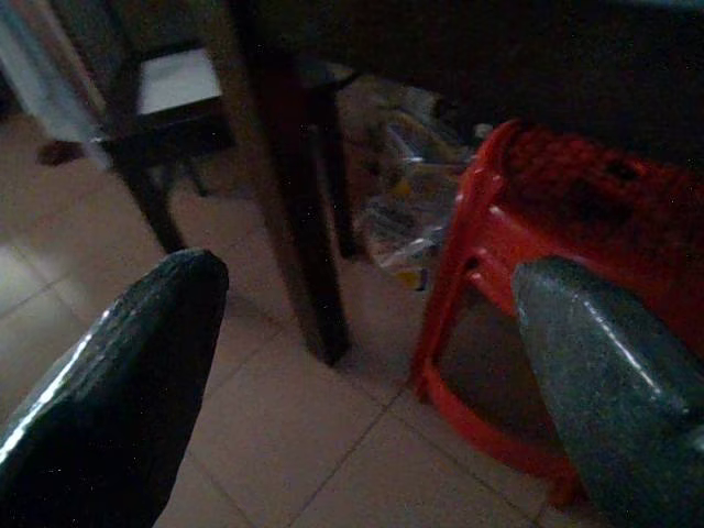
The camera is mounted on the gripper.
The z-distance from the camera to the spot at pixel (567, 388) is 80 mm.
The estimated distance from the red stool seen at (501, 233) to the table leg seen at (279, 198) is 252 mm.
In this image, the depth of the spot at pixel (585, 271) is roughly 83 mm.
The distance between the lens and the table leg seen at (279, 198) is 528 mm.
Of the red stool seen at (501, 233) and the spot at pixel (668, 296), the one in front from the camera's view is the spot at pixel (668, 296).
